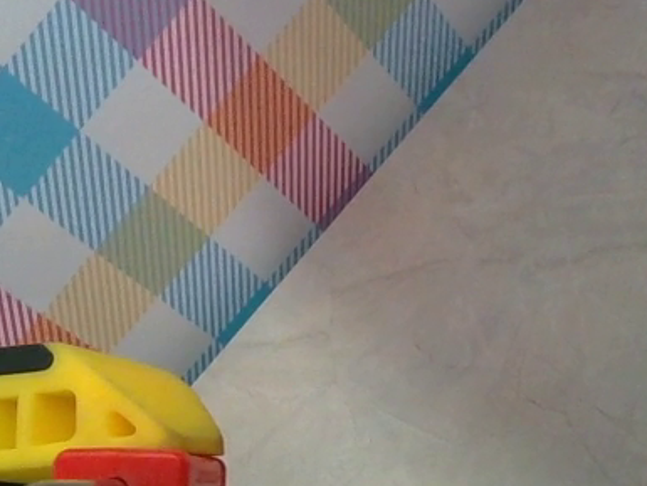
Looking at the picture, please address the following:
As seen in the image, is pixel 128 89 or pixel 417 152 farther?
pixel 417 152

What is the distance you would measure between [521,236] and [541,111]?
0.446ft

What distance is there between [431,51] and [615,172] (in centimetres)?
33.0

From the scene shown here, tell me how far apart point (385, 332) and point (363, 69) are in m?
0.322

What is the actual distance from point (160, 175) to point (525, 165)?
1.146 feet

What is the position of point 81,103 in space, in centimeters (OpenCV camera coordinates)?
(-23.3, -13.4, 62.2)

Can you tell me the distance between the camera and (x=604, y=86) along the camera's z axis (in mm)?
548

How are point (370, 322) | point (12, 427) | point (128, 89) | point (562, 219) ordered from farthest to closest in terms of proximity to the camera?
point (128, 89)
point (370, 322)
point (562, 219)
point (12, 427)

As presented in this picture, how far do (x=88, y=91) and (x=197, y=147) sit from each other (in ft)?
0.394

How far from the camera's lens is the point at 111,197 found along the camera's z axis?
65.6cm

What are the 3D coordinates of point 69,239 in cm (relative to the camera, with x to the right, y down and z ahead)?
(-25.8, -0.4, 65.0)

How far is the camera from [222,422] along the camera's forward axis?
0.611 metres

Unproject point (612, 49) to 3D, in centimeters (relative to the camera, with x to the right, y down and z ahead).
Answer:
(23.4, -15.7, 57.0)

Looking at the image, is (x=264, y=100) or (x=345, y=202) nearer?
(x=264, y=100)

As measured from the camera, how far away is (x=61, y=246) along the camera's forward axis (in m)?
0.648

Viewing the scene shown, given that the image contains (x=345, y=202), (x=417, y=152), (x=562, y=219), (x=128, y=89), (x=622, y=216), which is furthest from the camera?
(x=345, y=202)

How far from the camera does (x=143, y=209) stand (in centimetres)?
67.3

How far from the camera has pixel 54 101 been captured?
611 mm

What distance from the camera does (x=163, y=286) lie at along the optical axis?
0.704 meters

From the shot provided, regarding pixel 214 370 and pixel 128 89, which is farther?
pixel 214 370

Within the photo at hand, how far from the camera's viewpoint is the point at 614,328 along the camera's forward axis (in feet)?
1.314

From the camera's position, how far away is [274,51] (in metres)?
0.684

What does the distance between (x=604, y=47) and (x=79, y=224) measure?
50.3 centimetres
